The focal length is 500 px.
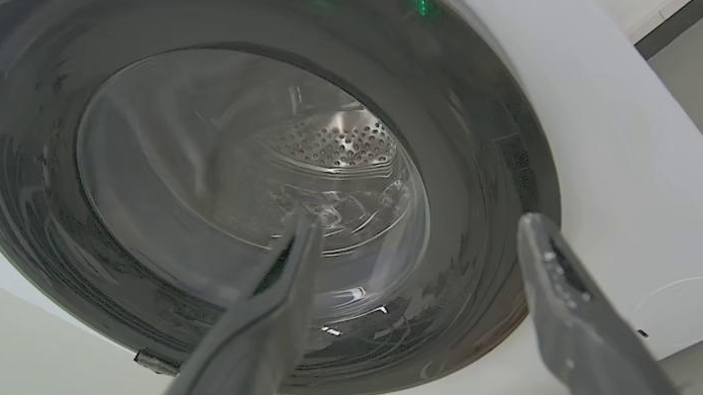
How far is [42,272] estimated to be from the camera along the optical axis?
0.50 meters

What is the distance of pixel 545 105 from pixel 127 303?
17.53 inches

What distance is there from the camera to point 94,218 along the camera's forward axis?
1.591ft

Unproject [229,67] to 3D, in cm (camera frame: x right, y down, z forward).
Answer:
(-9.6, -10.4, 41.3)

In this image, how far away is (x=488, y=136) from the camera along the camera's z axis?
32.5 centimetres

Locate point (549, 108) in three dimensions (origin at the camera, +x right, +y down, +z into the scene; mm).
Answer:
(148, -67, 359)

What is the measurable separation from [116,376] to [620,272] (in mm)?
1272

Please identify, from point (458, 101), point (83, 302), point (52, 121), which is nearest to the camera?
point (458, 101)

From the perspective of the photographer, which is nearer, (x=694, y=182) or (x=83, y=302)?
(x=694, y=182)

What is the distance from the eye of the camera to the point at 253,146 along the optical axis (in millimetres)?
483

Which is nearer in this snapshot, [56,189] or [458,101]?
[458,101]

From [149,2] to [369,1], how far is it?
0.14 metres

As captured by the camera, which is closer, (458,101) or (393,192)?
(458,101)

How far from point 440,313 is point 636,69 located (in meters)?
0.27

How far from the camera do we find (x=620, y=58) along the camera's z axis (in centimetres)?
33.0

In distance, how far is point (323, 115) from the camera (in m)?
0.45

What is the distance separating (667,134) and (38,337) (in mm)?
1380

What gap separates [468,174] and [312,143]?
169 mm

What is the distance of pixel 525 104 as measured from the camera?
29.8cm

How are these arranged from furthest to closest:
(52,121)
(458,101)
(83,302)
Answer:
(83,302) > (52,121) > (458,101)

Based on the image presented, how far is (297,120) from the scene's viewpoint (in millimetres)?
456

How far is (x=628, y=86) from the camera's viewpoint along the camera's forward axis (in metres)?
0.34

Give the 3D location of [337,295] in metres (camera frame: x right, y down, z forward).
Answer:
(-0.014, 0.105, 0.542)
